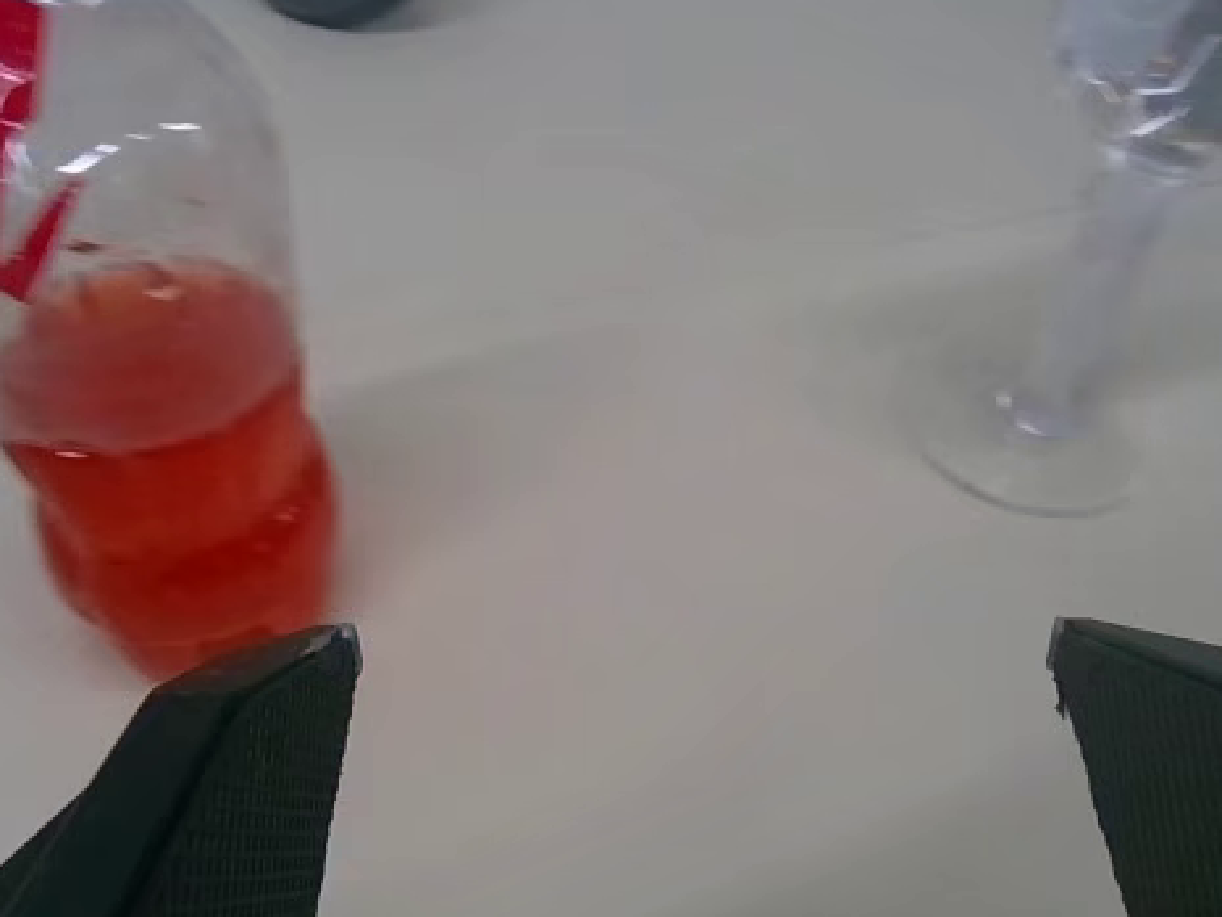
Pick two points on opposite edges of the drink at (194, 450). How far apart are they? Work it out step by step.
Physical size: about 5.5 cm
Edge pixels: (35, 504), (302, 415)
Size in the image = sqrt((302 - 35)^2 + (504 - 415)^2) = 281 px
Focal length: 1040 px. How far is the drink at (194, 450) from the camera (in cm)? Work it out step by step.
Depth = focal length * physical size / size in the image = 1040 * 5.5 / 281 = 20.4 cm
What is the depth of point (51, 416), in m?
0.184
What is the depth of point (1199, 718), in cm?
7.9
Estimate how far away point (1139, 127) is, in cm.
22.8
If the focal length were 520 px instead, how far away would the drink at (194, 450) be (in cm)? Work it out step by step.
Depth = focal length * physical size / size in the image = 520 * 5.5 / 281 = 10.2 cm
